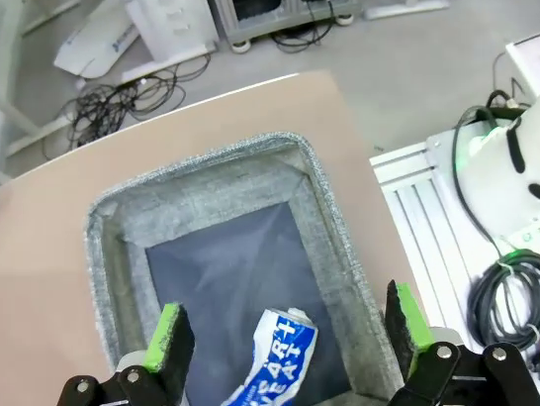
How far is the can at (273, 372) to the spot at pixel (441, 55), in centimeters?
approximately 161.2 cm
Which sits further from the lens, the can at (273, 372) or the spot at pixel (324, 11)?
the spot at pixel (324, 11)
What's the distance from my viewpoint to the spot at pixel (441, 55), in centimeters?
approximately 142.4 cm
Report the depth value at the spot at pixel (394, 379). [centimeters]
approximately 24.4 cm
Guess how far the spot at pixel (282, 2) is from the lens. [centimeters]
approximately 135.2 cm
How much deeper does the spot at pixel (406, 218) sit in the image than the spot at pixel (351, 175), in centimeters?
approximately 11.2 cm
